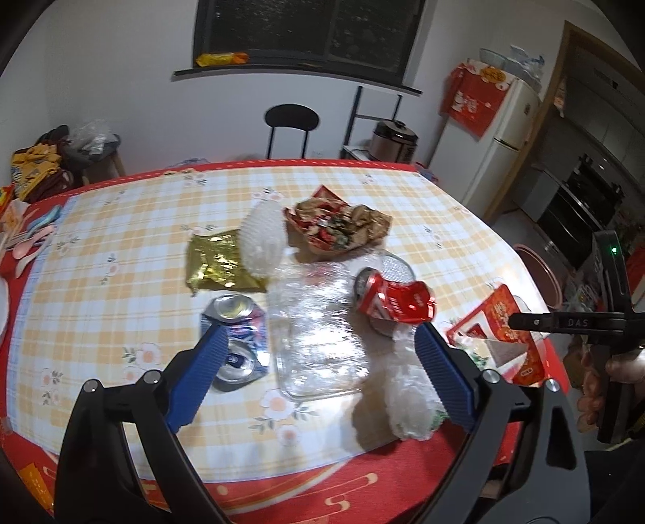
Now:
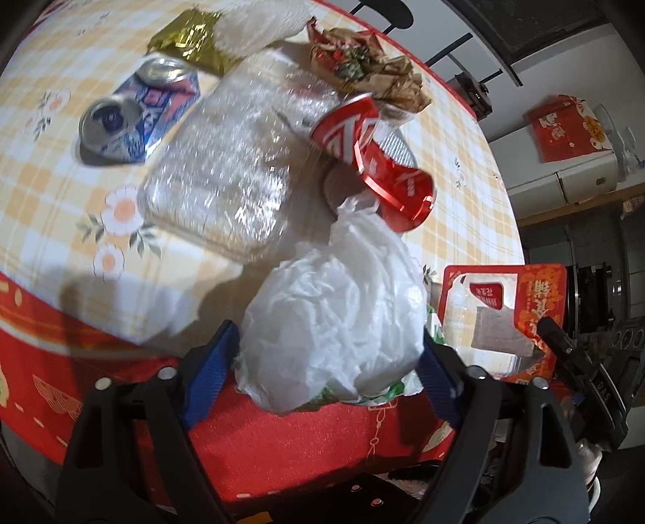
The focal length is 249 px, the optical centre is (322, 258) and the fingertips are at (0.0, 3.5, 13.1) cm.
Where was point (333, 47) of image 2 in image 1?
[316, 228]
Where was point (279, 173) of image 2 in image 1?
[350, 337]
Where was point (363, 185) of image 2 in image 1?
[397, 321]
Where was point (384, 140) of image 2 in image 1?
[383, 269]
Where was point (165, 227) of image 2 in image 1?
[309, 399]
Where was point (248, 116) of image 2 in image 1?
[307, 312]
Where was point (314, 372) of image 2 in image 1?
[429, 403]
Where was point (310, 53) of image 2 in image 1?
[306, 242]
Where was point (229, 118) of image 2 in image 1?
[297, 320]
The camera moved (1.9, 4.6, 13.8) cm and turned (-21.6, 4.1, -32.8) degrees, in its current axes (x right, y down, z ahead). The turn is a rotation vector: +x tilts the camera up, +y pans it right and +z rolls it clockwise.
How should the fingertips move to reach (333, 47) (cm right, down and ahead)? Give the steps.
In image 1: (316, 228)
Lens distortion: too large to triangulate
Depth: about 18.9 cm
Right of the camera: about 1.1 cm
Down from the camera: about -22.0 cm
From the fingertips = (right, down, depth) - fingertips = (1.1, -22.0, 18.9) - (0.0, 3.5, 13.1) = (1.1, -25.5, 5.8) cm
If I closed now, would that point be between the fingertips? no
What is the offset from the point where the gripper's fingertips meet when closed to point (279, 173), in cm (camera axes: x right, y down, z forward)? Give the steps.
In image 1: (350, 337)
Lens distortion: too large to triangulate
Depth: about 17.0 cm
Right of the camera: about -3.1 cm
Down from the camera: about -6.1 cm
From the fingertips = (right, down, depth) - fingertips = (-3.1, -6.1, 17.0) - (0.0, 3.5, 13.1) = (-3.1, -9.6, 3.9) cm
If I closed now, would that point be between the fingertips? no
